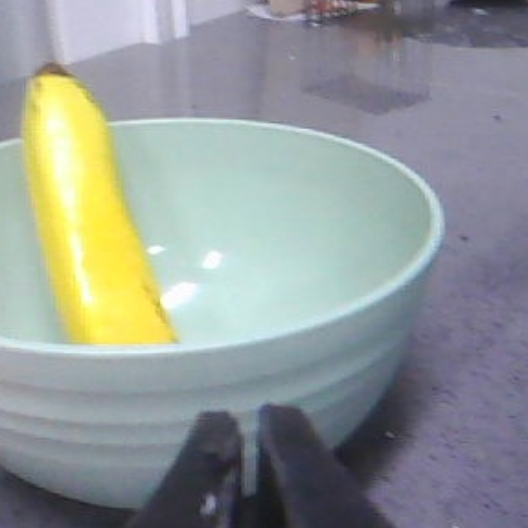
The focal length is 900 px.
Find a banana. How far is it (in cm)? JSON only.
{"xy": [103, 282], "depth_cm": 34.2}
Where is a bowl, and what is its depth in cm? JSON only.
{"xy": [291, 240], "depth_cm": 39.7}
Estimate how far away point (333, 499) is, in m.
0.091
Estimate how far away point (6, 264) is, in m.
0.375
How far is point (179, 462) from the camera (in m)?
0.103
